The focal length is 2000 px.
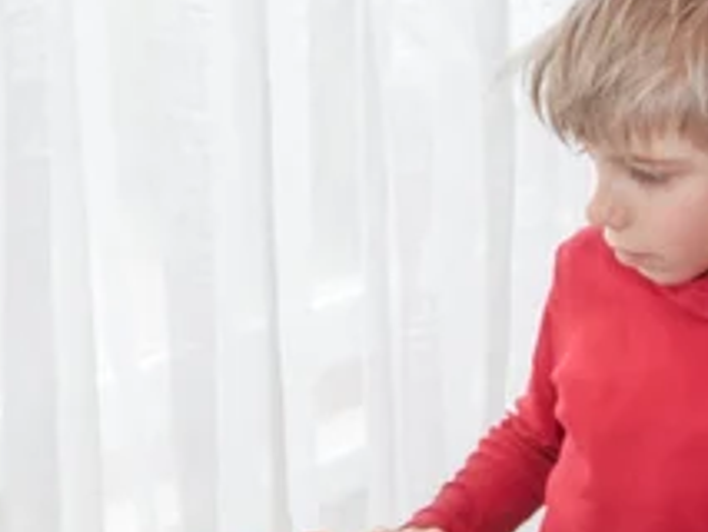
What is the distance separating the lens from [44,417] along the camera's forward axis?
184cm

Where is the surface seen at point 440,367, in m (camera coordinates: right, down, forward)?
(0.10, 0.12, 2.27)

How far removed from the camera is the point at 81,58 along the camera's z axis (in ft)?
6.02

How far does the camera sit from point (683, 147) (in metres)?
1.45

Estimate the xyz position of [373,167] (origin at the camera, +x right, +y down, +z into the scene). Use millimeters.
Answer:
(21, -103, 2121)

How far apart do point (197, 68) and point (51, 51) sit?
186 mm

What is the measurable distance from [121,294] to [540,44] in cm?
57

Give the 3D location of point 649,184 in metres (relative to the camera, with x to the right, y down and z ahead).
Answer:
(0.22, -0.06, 1.47)

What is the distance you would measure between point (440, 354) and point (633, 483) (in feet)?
2.39

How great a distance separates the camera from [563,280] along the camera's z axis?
167 cm

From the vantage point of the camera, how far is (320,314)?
2.19 meters

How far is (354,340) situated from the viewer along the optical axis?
2245 millimetres

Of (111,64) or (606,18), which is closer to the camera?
(606,18)

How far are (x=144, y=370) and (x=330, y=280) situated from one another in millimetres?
277

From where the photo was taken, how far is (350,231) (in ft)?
7.02

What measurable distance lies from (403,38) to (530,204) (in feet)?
1.03

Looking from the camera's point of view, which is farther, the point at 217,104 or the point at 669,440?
the point at 217,104

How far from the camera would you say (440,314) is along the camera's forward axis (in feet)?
7.43

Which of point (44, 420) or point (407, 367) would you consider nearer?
point (44, 420)

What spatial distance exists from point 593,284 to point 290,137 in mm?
536

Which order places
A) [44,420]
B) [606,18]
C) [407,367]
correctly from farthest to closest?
[407,367] → [44,420] → [606,18]

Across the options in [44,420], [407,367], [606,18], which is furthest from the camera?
[407,367]

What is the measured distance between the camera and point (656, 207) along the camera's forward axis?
1470 mm
